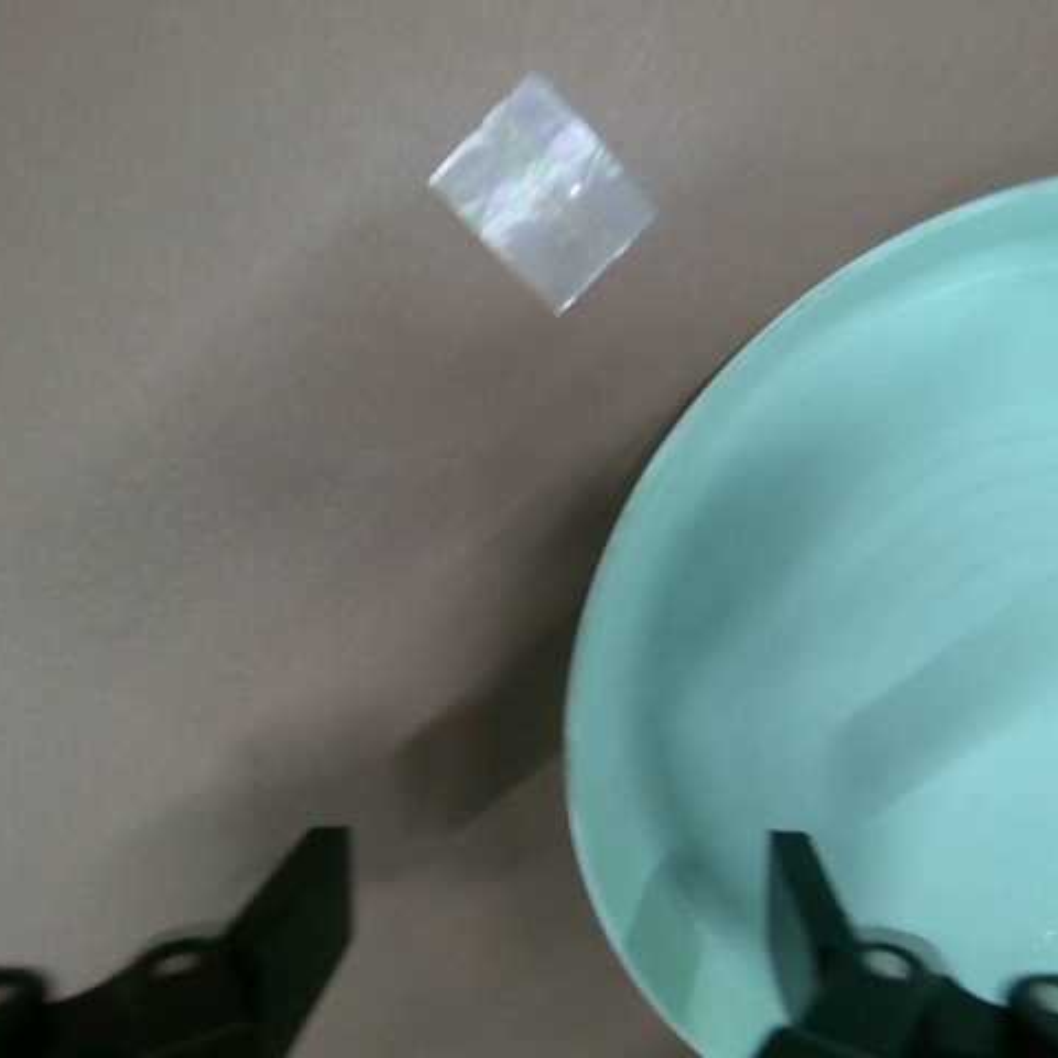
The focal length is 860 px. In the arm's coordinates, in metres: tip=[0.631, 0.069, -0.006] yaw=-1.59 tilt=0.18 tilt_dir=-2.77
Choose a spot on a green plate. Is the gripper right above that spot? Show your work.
Green plate: at (959, 640)
Going straight down, the gripper lands at: (559, 857)
Offset right in the image ~ 0.078 m
Offset up in the image ~ 0.041 m
Image right, in the arm's axes = (cos(yaw), sin(yaw)) = (cos(-1.59), sin(-1.59)) = (-0.019, -1.000)
Image up, in the arm's axes = (-sin(yaw), cos(yaw)) = (1.000, -0.019)
Move = offset right * image right + offset up * image up = 0.078 * (-0.019, -1.000) + 0.041 * (1.000, -0.019) = (0.040, -0.079) m
New position = tip + move = (0.631, 0.069) + (0.040, -0.079) = (0.671, -0.010) m
Length of the move = sqrt(0.040**2 + (-0.079)**2) = 0.089 m
Lined up (within 0.02 m)? 0.089 >= 0.02, so no
